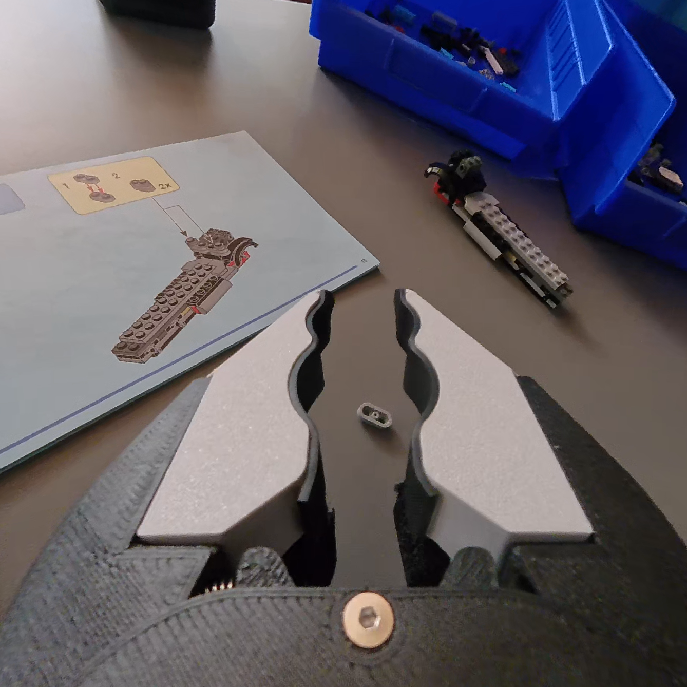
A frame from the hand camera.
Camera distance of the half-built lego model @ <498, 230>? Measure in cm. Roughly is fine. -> 27 cm
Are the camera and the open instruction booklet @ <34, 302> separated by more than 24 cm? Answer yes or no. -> no
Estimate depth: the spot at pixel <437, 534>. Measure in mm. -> 73 mm
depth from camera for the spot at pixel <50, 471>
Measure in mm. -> 142 mm
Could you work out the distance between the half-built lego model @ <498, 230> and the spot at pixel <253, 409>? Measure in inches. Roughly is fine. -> 9 in
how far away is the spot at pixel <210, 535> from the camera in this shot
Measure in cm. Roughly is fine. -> 6 cm
